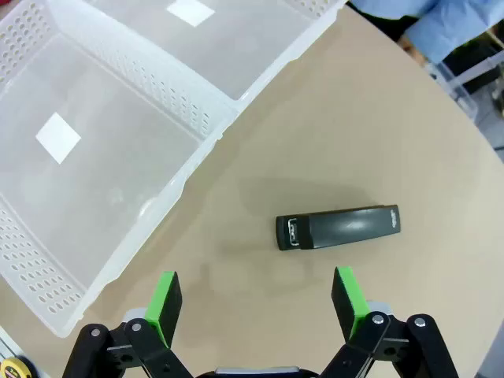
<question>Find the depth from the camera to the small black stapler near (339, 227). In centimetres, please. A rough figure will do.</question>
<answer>Approximately 22 cm</answer>
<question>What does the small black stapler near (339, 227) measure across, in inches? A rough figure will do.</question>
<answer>Approximately 1 in</answer>
